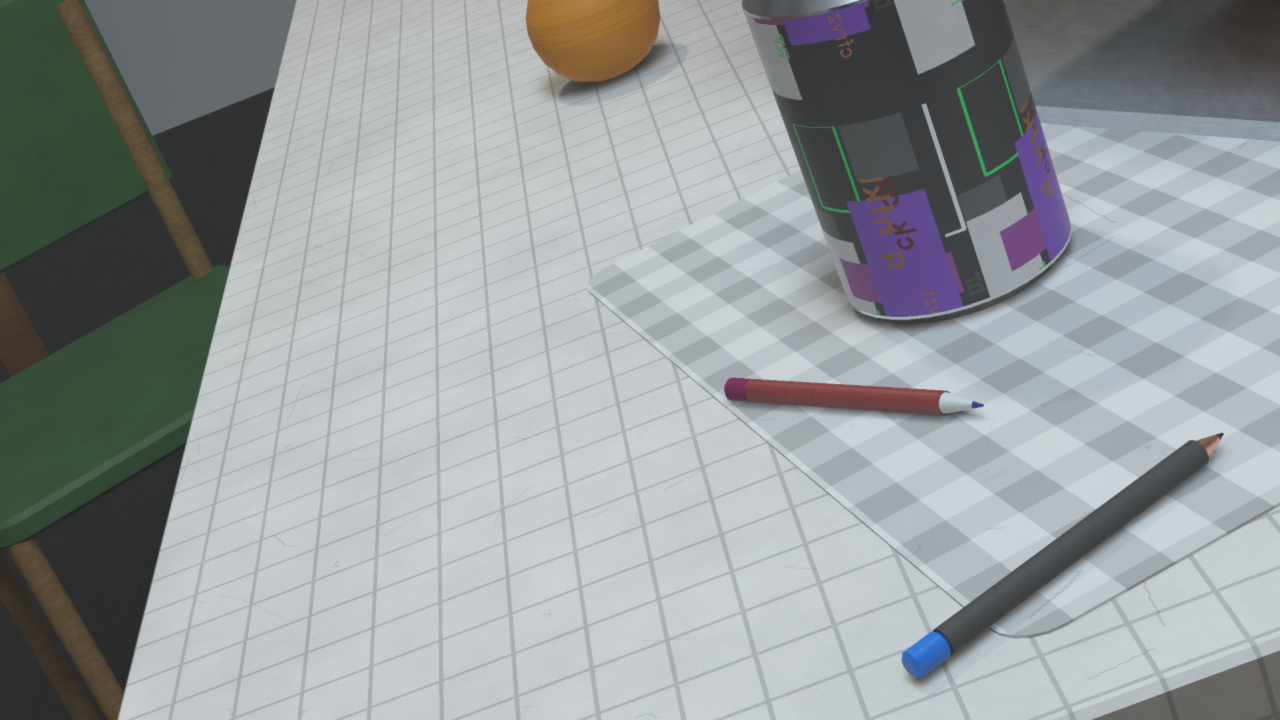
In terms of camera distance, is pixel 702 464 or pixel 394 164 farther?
pixel 394 164

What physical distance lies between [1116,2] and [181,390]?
59.28 inches

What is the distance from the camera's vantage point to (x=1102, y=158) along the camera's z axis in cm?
68.0

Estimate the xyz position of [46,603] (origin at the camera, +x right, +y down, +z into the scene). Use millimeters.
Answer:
(-594, 244, 2022)

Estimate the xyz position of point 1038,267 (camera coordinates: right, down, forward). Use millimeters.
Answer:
(121, -28, 612)

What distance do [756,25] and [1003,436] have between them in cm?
14.4

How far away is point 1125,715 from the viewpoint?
0.43 metres

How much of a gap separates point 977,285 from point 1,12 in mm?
1894

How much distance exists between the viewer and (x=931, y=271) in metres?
0.61

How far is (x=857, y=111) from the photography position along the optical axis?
1.922 ft

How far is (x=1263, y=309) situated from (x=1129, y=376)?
0.04m

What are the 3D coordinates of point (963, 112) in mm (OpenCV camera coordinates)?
(94, -72, 586)

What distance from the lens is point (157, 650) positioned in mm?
617

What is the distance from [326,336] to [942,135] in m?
0.31

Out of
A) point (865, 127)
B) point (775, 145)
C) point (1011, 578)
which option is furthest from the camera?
point (775, 145)

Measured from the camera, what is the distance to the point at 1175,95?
27.02 inches

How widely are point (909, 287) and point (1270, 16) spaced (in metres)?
0.20

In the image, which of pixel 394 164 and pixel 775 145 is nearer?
pixel 775 145

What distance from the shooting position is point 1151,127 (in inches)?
26.92

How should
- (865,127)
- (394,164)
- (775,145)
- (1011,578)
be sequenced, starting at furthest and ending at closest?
1. (394,164)
2. (775,145)
3. (865,127)
4. (1011,578)

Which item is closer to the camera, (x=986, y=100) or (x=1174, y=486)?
(x=1174, y=486)

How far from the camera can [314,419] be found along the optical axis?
2.400ft

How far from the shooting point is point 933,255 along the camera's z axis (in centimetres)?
60.3
